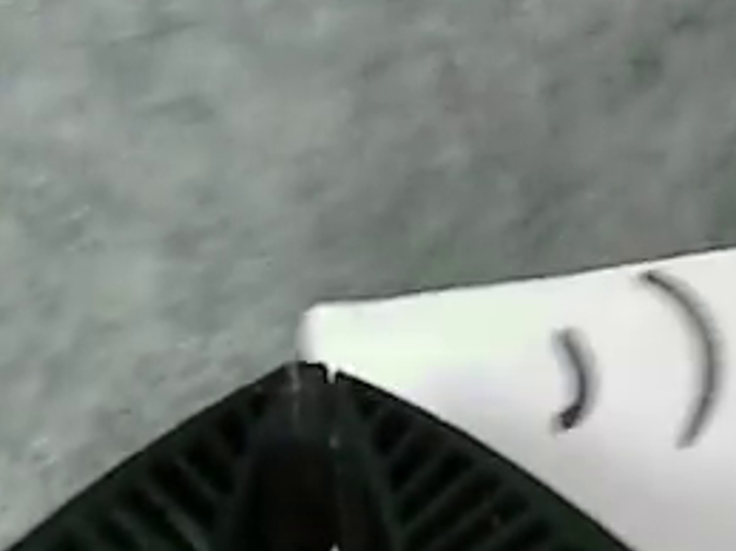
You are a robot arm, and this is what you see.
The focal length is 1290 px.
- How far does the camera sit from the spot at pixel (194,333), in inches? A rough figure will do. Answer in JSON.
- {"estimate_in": 7}
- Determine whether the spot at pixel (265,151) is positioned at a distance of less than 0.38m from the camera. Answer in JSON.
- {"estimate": true}
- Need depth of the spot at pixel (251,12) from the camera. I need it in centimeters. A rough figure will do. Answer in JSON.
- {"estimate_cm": 17}
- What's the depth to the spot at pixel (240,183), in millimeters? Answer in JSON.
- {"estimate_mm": 167}
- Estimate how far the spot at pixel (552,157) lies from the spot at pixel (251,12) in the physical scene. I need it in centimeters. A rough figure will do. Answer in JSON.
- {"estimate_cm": 4}
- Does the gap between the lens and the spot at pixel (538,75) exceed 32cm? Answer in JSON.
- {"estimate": false}
